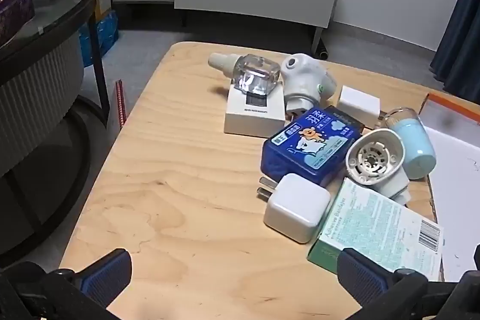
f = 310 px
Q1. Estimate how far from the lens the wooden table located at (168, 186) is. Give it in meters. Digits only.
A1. 0.257

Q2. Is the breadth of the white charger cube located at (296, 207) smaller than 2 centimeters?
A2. No

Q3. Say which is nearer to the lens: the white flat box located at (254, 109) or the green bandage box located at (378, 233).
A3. green bandage box

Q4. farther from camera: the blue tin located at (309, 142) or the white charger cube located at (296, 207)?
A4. blue tin

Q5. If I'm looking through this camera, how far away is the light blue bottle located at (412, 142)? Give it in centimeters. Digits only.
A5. 28.2

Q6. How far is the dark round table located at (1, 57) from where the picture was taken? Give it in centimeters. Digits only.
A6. 28.4

